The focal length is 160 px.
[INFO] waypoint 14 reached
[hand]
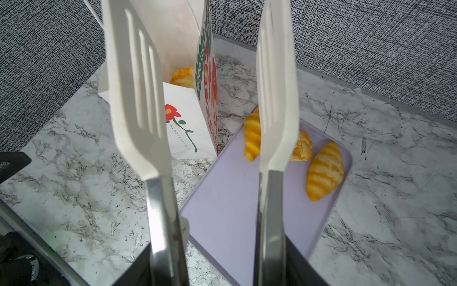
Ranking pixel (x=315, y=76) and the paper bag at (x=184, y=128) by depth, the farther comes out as pixel (x=315, y=76).
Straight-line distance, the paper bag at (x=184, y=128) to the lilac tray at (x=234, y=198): 20 centimeters.
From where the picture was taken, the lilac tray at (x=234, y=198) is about 37 centimeters away.
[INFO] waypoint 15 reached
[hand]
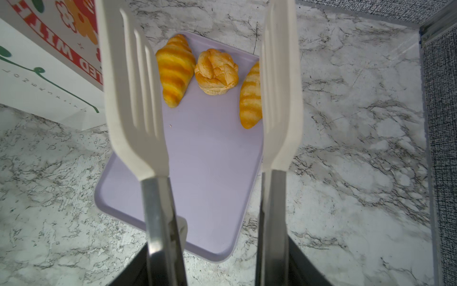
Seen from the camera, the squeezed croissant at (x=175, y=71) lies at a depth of 31 centimeters.
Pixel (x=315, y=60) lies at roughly 37 centimeters from the camera.
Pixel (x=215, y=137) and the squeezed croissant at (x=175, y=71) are 14 centimeters apart.
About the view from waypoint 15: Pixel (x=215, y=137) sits 32 centimeters from the camera.
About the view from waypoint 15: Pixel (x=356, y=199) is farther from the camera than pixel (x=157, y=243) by 24 centimeters.
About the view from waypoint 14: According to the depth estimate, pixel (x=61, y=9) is 46 centimeters from the camera.
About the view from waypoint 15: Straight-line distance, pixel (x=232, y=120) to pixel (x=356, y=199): 27 centimeters.
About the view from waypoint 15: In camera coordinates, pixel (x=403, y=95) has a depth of 35 centimeters.
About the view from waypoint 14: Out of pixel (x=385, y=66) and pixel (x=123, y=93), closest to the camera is pixel (x=123, y=93).
